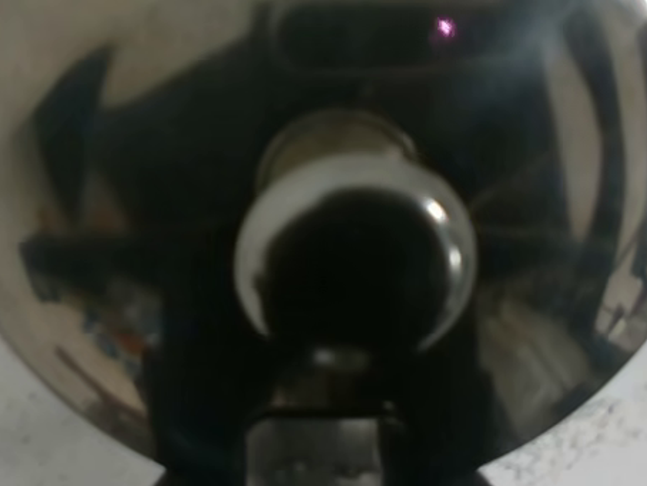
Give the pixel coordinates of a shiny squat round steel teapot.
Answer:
[118,91]

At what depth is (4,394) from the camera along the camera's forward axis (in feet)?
0.600

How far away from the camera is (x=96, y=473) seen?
7.37 inches

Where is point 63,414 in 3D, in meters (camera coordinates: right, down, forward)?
(-0.056, 0.037, 0.186)

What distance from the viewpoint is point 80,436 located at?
0.187 meters

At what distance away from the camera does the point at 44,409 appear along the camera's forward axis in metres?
0.185

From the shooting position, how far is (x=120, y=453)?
7.38 inches

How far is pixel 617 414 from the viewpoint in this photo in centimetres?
19.0

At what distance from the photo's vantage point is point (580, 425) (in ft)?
0.626

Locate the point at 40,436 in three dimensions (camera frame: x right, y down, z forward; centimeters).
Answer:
(-6.1, 4.1, 18.6)

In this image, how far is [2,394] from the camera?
183 millimetres
